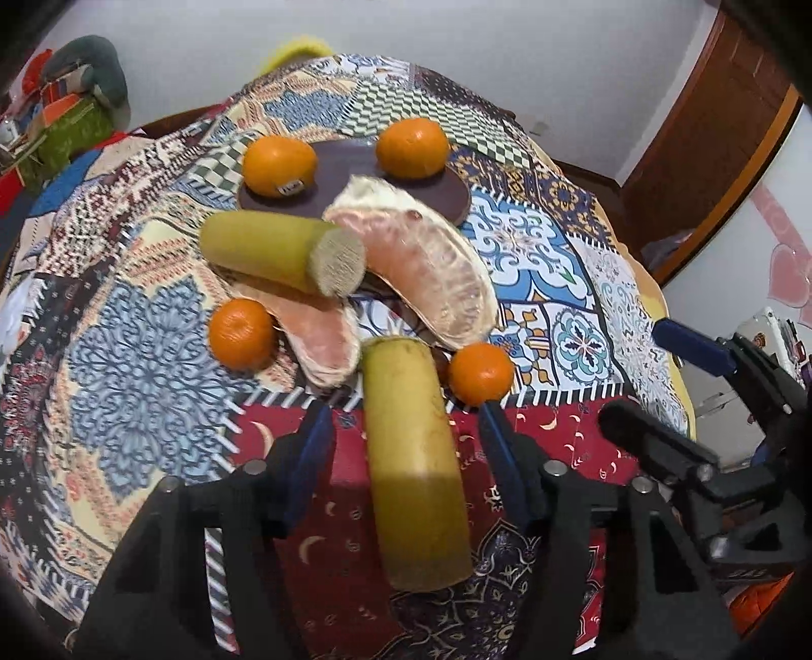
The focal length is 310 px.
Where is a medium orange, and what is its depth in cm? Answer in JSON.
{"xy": [480, 369], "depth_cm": 14.6}
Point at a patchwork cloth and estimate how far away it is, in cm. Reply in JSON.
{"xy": [145, 285], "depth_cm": 14.5}
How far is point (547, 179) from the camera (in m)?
0.326
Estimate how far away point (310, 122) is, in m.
0.320
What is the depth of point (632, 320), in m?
0.247
